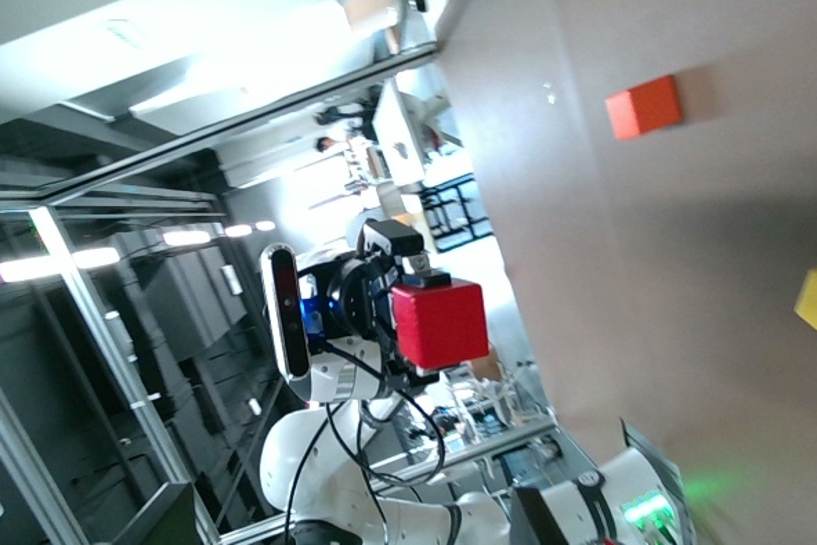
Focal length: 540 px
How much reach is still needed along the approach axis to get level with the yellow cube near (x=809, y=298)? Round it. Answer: About 25 centimetres.
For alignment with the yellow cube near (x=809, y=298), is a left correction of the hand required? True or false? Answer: False.
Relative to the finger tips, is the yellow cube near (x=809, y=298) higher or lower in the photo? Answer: Higher.
